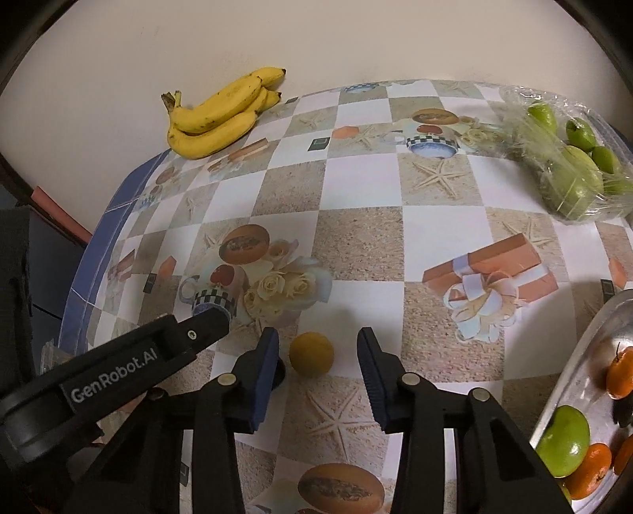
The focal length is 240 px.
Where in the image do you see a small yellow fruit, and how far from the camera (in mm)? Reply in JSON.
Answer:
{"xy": [311, 353], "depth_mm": 128}

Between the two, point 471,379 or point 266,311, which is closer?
point 471,379

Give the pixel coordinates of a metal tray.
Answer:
[573,379]

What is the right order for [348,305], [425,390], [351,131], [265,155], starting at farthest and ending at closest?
1. [265,155]
2. [351,131]
3. [348,305]
4. [425,390]

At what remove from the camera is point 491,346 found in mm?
109

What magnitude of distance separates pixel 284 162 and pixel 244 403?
22.7 centimetres

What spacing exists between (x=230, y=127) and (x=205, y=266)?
21.3cm

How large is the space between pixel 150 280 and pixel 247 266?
141 mm

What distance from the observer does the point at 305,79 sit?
0.945 ft

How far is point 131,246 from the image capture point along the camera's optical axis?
0.938ft

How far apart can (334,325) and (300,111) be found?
0.954ft

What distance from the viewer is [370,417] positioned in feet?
0.384

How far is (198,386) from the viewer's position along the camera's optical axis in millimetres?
158

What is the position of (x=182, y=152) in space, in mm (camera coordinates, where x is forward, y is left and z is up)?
(308, 210, 189)

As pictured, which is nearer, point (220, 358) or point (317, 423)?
point (317, 423)

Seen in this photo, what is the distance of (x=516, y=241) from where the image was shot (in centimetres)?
12.6

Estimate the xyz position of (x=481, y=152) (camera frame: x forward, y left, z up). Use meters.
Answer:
(0.164, -0.152, 0.110)

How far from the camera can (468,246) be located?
0.138 meters

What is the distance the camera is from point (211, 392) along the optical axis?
0.067m
